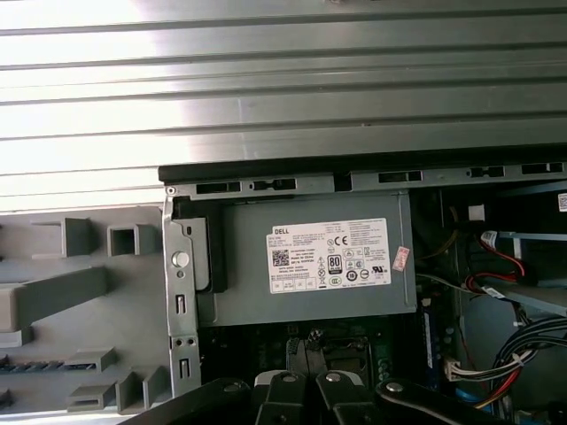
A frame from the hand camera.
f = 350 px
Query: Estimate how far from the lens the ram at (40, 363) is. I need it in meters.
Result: 0.362 metres
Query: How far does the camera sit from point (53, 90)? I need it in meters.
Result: 0.381 metres
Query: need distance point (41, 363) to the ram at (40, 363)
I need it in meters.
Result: 0.001 metres
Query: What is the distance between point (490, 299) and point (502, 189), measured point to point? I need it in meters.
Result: 0.144 metres
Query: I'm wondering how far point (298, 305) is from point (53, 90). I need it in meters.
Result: 0.362 metres
